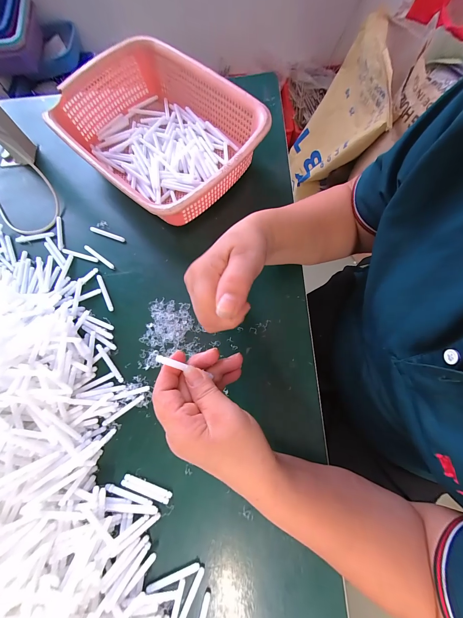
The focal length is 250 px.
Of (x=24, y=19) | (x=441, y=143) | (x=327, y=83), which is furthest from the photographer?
(x=327, y=83)

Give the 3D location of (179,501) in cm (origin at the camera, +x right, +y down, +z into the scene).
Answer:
(-5.9, 22.0, 28.7)

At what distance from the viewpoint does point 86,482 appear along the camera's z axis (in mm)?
290

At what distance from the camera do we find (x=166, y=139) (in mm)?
402

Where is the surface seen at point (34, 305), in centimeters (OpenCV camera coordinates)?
(-27.0, -0.5, 34.6)

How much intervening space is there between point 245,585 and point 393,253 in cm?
36.9

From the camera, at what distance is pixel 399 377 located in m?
0.238

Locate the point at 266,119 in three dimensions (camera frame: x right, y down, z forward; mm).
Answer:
(46, -248, 329)

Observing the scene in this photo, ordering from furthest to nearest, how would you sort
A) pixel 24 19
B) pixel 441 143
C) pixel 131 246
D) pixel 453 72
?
pixel 24 19
pixel 453 72
pixel 131 246
pixel 441 143

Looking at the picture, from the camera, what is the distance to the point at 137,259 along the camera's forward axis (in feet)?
1.234

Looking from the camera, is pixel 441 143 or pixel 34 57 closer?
pixel 441 143

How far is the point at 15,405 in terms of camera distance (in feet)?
0.939

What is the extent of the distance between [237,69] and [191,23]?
1.345 feet

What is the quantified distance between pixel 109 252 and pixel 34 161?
8.66 inches

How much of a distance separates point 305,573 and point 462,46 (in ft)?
4.003

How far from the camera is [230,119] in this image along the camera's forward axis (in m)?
0.383

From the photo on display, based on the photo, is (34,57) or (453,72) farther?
(34,57)

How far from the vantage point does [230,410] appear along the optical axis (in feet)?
0.691

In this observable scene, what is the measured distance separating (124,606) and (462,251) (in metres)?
0.441

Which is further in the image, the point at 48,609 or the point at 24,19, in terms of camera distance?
the point at 24,19

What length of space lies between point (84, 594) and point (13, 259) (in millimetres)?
422

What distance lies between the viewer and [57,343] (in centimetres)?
31.5

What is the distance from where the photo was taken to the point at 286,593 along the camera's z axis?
0.261 meters
